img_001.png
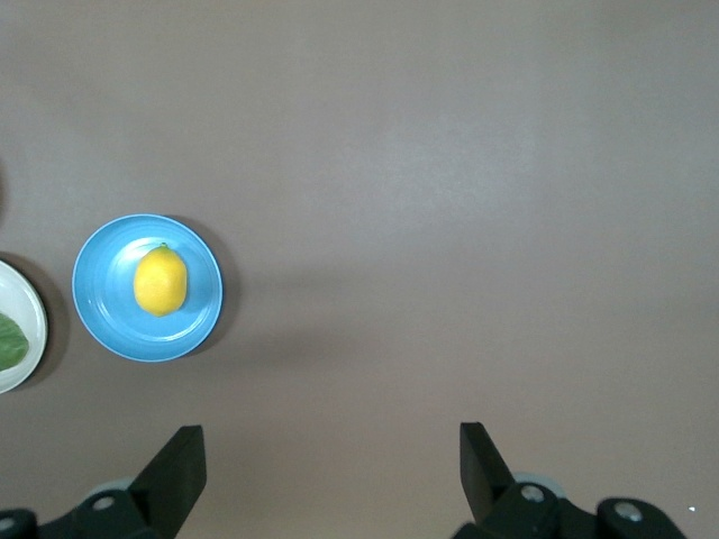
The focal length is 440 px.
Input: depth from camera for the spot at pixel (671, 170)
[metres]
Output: 0.578 metres.
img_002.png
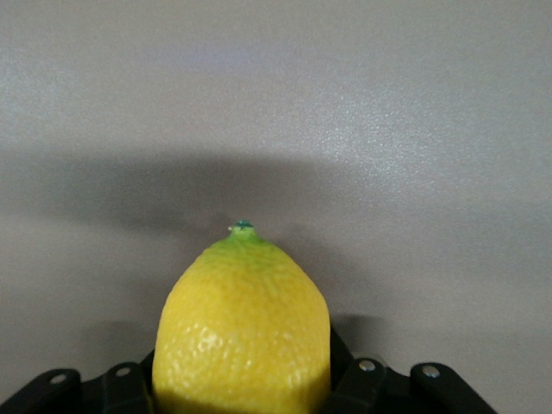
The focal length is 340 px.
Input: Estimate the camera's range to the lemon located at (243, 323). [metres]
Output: 0.091 metres.
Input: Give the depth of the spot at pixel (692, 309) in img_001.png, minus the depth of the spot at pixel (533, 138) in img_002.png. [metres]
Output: 0.463 metres.
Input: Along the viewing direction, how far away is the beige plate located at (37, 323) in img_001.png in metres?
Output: 0.584 metres.
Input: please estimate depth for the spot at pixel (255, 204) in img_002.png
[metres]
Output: 0.144 metres.
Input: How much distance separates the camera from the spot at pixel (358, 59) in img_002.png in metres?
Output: 0.135 metres.
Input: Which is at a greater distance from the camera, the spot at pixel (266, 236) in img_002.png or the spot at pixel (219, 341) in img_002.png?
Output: The spot at pixel (266, 236) in img_002.png.
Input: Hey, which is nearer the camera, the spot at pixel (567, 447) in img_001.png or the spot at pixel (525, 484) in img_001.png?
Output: The spot at pixel (525, 484) in img_001.png.
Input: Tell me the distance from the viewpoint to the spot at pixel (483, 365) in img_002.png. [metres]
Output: 0.150 metres.
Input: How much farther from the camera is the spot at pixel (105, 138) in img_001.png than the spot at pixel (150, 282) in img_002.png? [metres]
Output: 0.423 metres.
